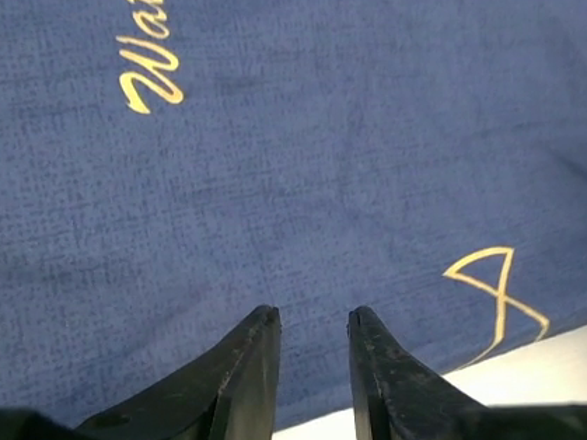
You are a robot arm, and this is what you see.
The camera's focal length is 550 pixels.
> Straight-line distance, pixel column 544, row 39 to the blue cloth at column 346, row 122? Round it. Reply in plain English.
Around 0.16 m.
> Let me know the depth of pixel column 10, row 261. Round it. Reply in plain English.
The depth is 0.21 m.
> The blue cloth at column 346, row 122 — depth? Round it. Reply in plain English.
Looks like 0.27 m.
> Estimate the camera's range to pixel column 196, row 418. Round it. Reply in plain English.
About 0.08 m from the camera.
